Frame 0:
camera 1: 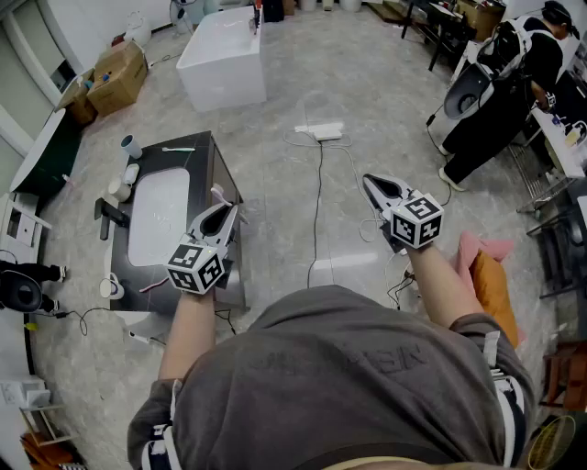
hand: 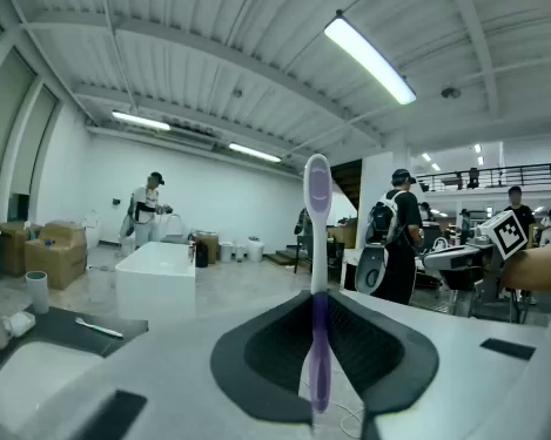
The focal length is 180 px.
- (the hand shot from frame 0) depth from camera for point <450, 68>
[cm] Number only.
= 86
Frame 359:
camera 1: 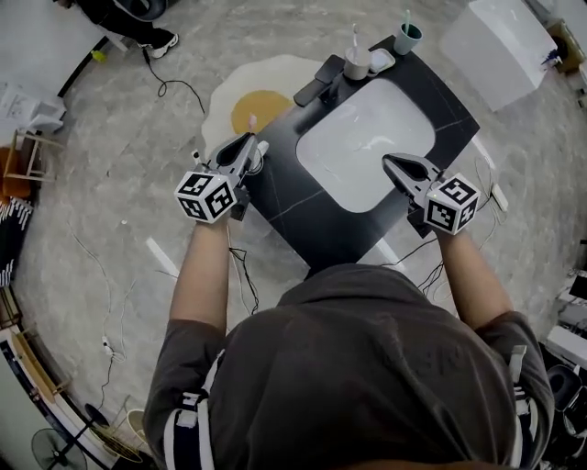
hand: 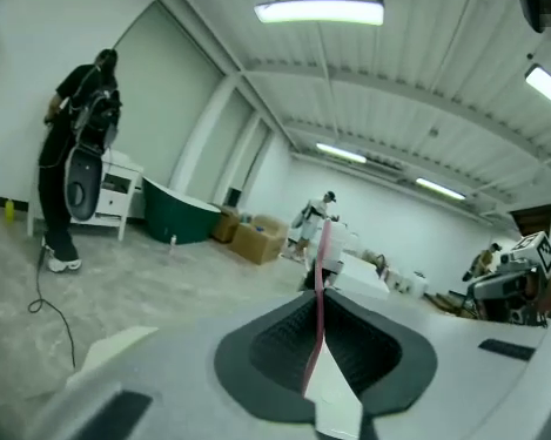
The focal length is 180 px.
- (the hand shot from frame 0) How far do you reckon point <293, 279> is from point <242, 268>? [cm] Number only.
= 119
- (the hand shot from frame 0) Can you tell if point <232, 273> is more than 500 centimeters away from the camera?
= no
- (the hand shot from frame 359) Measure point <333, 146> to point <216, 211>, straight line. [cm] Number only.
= 299
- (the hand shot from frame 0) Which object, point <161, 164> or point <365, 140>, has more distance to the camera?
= point <161, 164>
